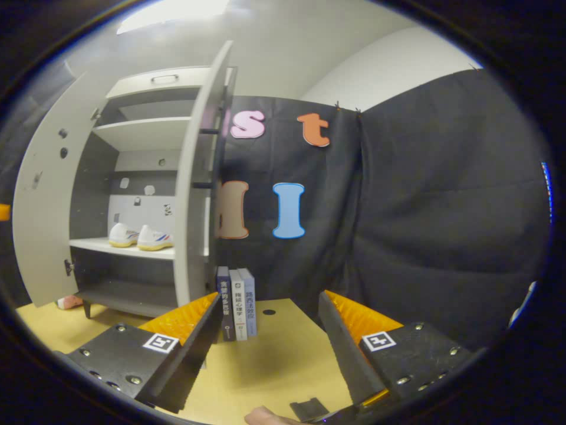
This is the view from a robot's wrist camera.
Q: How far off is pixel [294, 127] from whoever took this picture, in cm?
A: 87.4 cm.
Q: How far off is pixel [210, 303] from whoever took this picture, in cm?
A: 11.2 cm.
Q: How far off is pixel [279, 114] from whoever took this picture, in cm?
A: 86.7 cm.
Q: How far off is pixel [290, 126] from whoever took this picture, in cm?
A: 87.1 cm.
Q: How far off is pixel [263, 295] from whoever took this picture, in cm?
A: 80.8 cm.
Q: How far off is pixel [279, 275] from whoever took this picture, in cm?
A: 82.4 cm.
